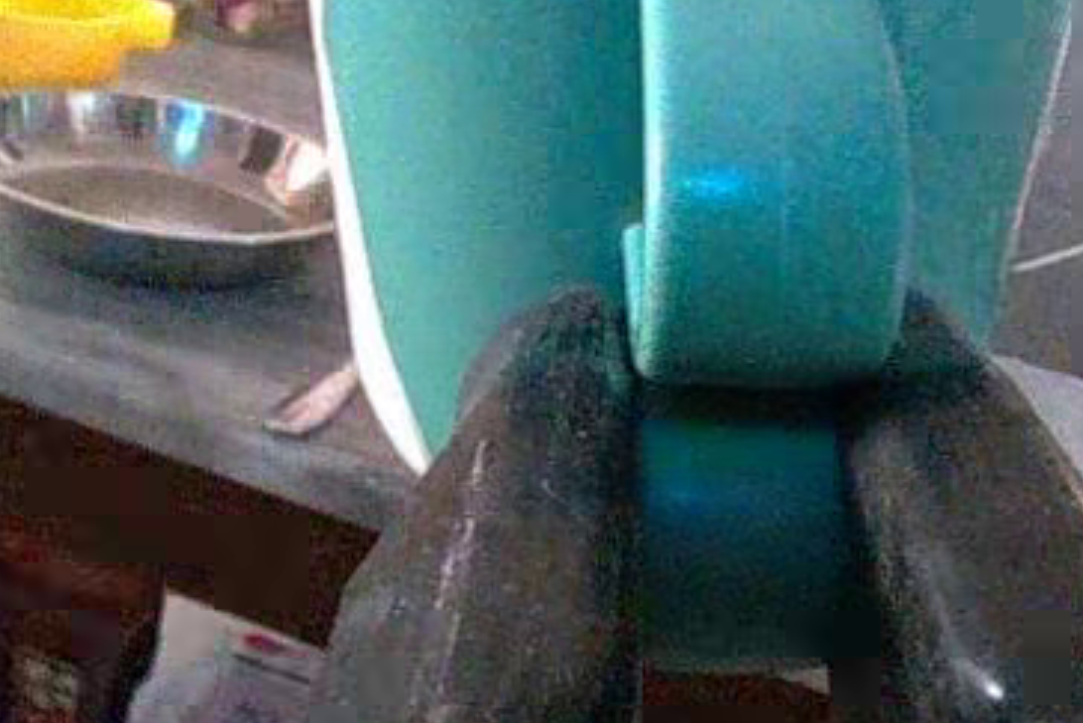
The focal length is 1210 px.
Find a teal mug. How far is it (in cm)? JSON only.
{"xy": [715, 69], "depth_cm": 7.2}
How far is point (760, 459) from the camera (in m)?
0.075
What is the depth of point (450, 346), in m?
0.117
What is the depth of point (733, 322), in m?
0.071
